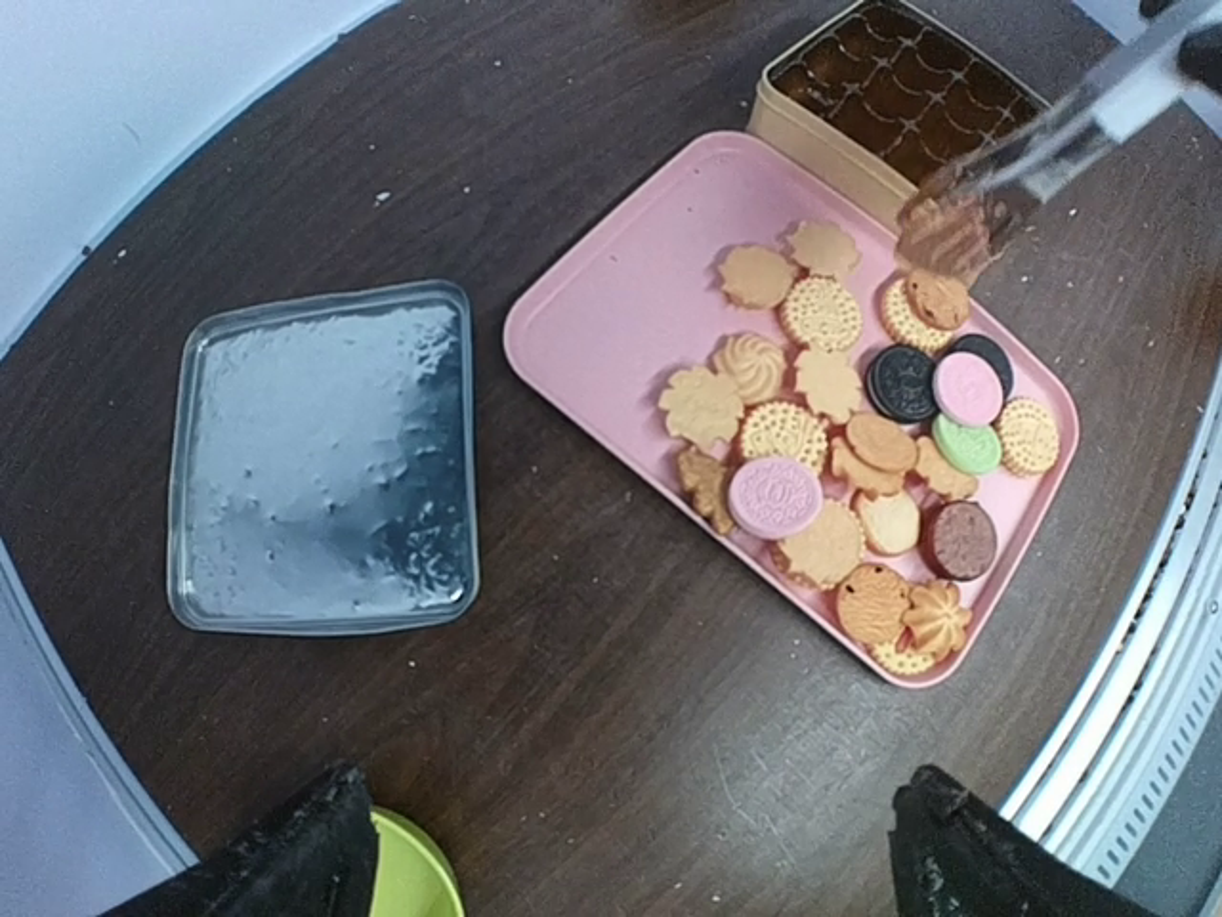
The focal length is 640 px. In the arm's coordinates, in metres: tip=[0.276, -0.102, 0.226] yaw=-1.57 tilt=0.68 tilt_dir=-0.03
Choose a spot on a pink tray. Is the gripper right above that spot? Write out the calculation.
Pink tray: pixel (631, 310)
Where the gripper would land: (624, 697)
Gap right in the image ≈ 0.003 m
Gap up in the image ≈ 0.205 m
Image right, in the arm's axes = (cos(yaw), sin(yaw)) = (cos(-1.57), sin(-1.57)) = (0.001, -1.000)
Image up, in the arm's axes = (-sin(yaw), cos(yaw)) = (1.000, 0.001)
Move = gap right × image right + gap up × image up = 0.003 × (0.001, -1.000) + 0.205 × (1.000, 0.001) = (0.205, -0.003) m
Target = tip + move = (0.276, -0.102) + (0.205, -0.003) = (0.481, -0.105) m
Length of the move = √(0.205² + (-0.003)²) = 0.205 m
Lined up (within 0.02 m)? 0.205 ≥ 0.02, so no
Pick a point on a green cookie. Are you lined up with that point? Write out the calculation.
Green cookie: pixel (969, 447)
Where the gripper would land: (624, 697)
Gap right in the image ≈ 0.189 m
Gap up in the image ≈ 0.125 m
Image right, in the arm's axes = (cos(yaw), sin(yaw)) = (cos(-1.57), sin(-1.57)) = (0.001, -1.000)
Image up, in the arm's axes = (-sin(yaw), cos(yaw)) = (1.000, 0.001)
Move = gap right × image right + gap up × image up = 0.189 × (0.001, -1.000) + 0.125 × (1.000, 0.001) = (0.125, -0.189) m
Target = tip + move = (0.276, -0.102) + (0.125, -0.189) = (0.401, -0.291) m
Length of the move = √(0.125² + (-0.189)²) = 0.227 m
Lined up (within 0.02 m)? 0.227 ≥ 0.02, so no
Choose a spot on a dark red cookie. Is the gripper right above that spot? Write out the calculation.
Dark red cookie: pixel (961, 535)
Where the gripper would land: (624, 697)
Gap right in the image ≈ 0.179 m
Gap up in the image ≈ 0.077 m
Image right, in the arm's axes = (cos(yaw), sin(yaw)) = (cos(-1.57), sin(-1.57)) = (0.001, -1.000)
Image up, in the arm's axes = (-sin(yaw), cos(yaw)) = (1.000, 0.001)
Move = gap right × image right + gap up × image up = 0.179 × (0.001, -1.000) + 0.077 × (1.000, 0.001) = (0.077, -0.179) m
Target = tip + move = (0.276, -0.102) + (0.077, -0.179) = (0.353, -0.281) m
Length of the move = √(0.077² + (-0.179)²) = 0.195 m
Lined up (within 0.02 m)? 0.195 ≥ 0.02, so no
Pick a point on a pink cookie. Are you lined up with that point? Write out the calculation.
Pink cookie: pixel (774, 491)
Where the gripper would land: (624, 697)
Gap right in the image ≈ 0.071 m
Gap up in the image ≈ 0.098 m
Image right, in the arm's axes = (cos(yaw), sin(yaw)) = (cos(-1.57), sin(-1.57)) = (0.001, -1.000)
Image up, in the arm's axes = (-sin(yaw), cos(yaw)) = (1.000, 0.001)
Move = gap right × image right + gap up × image up = 0.071 × (0.001, -1.000) + 0.098 × (1.000, 0.001) = (0.098, -0.071) m
Target = tip + move = (0.276, -0.102) + (0.098, -0.071) = (0.374, -0.173) m
Length of the move = √(0.098² + (-0.071)²) = 0.121 m
Lined up (within 0.02 m)? 0.121 ≥ 0.02, so no
